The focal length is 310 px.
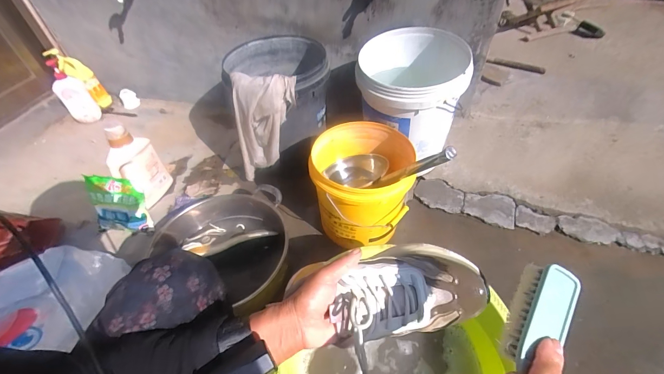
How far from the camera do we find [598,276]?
800 mm

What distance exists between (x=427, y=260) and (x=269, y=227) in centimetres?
54.0

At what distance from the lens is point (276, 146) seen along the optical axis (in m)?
0.92

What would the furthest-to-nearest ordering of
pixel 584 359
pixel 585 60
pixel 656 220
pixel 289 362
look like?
pixel 585 60 > pixel 656 220 > pixel 584 359 > pixel 289 362

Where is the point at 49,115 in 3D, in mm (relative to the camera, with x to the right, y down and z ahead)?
(-1226, -311, 1333)

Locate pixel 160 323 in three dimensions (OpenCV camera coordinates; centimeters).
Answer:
(-19.8, 15.7, 35.4)

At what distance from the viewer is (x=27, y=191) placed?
3.555ft

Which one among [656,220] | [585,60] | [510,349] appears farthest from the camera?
[585,60]

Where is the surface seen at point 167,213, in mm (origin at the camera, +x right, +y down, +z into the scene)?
(-518, 85, 969)

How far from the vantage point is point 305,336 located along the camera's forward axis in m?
0.35

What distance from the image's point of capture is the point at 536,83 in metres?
1.26

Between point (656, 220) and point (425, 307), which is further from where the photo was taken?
point (656, 220)

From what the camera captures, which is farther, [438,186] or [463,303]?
[438,186]

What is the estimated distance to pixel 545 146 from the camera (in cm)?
108.0

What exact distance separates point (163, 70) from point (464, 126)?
4.259 ft

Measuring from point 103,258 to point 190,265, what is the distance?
63.2 cm

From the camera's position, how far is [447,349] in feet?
2.03

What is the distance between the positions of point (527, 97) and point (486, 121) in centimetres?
21.4

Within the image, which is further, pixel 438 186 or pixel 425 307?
pixel 438 186

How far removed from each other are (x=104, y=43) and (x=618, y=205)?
201.2 centimetres

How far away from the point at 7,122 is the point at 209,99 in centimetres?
78.5

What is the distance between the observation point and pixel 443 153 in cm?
54.4

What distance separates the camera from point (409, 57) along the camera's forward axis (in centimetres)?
97.9
